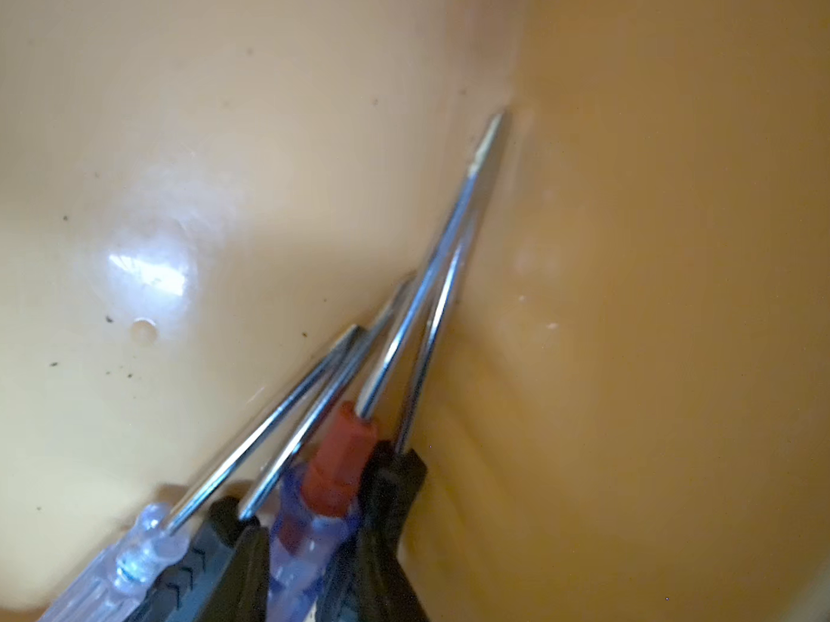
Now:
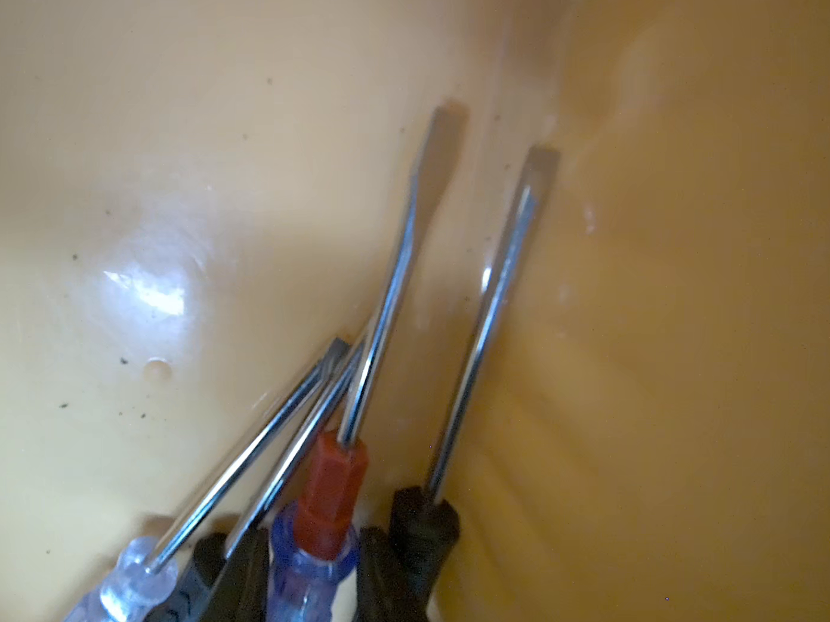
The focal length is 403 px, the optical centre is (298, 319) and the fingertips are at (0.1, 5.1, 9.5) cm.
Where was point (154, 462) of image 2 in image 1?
[142, 423]
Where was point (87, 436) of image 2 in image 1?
[76, 395]
